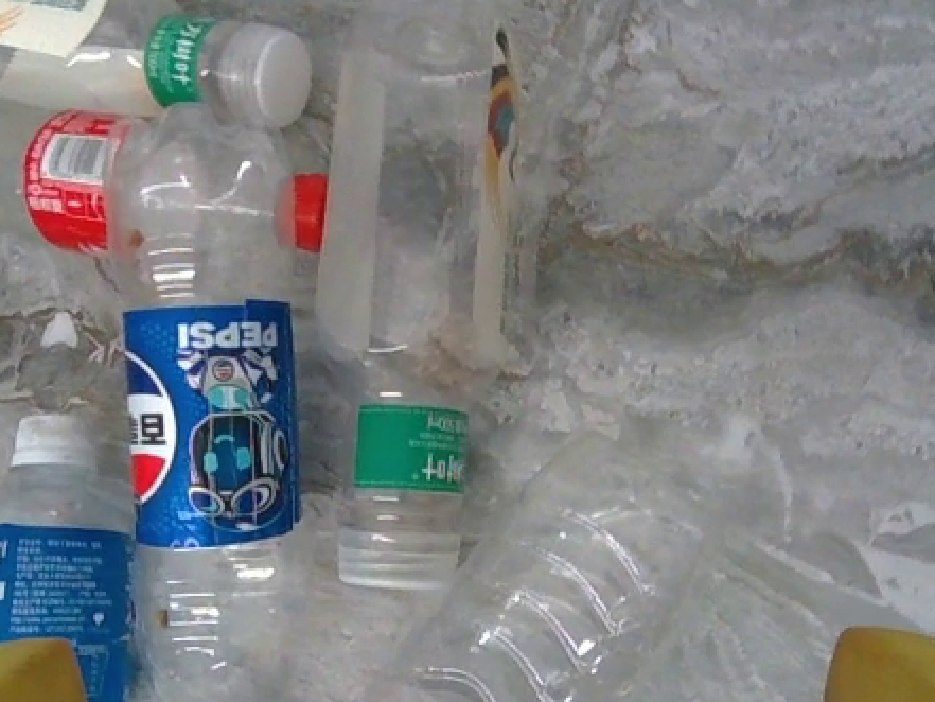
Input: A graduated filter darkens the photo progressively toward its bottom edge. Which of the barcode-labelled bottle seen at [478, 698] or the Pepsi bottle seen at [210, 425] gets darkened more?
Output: The barcode-labelled bottle
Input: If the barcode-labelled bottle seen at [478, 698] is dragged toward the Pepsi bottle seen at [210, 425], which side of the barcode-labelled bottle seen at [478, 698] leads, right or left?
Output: Left
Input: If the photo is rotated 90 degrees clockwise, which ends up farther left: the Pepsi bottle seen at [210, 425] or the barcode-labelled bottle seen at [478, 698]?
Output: The barcode-labelled bottle
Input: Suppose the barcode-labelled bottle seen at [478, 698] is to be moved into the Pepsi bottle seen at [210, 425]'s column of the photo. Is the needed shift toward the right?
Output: No
